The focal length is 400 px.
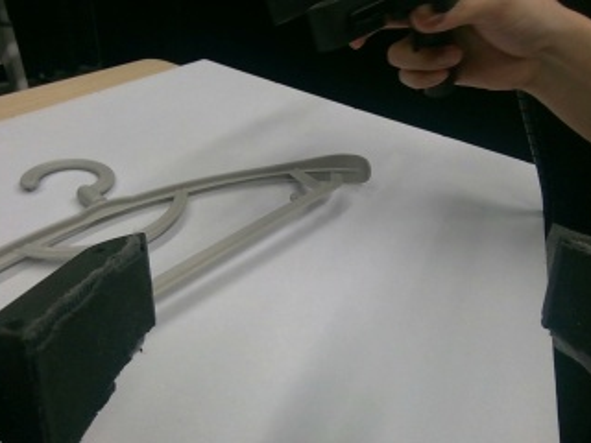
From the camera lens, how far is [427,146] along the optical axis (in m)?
0.474

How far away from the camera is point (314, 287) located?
27.8 centimetres

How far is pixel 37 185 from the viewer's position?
32.8cm

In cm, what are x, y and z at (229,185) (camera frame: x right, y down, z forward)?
(-5.8, -3.2, 36.2)

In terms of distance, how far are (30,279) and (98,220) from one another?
0.210 ft

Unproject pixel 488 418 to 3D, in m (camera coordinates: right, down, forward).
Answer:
(0.107, 0.108, 0.215)

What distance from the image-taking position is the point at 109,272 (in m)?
0.073

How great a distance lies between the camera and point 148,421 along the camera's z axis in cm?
19.6

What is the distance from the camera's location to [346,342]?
24.5cm

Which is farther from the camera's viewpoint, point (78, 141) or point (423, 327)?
point (78, 141)

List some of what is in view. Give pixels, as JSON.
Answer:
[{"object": "hanger", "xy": [180, 207]}]

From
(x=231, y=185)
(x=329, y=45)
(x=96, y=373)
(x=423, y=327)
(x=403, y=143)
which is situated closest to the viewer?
(x=96, y=373)

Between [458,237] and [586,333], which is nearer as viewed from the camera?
[586,333]

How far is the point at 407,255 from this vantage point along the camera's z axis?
12.36 inches

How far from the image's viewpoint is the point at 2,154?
1.160ft

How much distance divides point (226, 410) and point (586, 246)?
183 mm

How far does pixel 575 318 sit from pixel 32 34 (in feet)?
8.669

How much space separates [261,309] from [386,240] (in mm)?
125
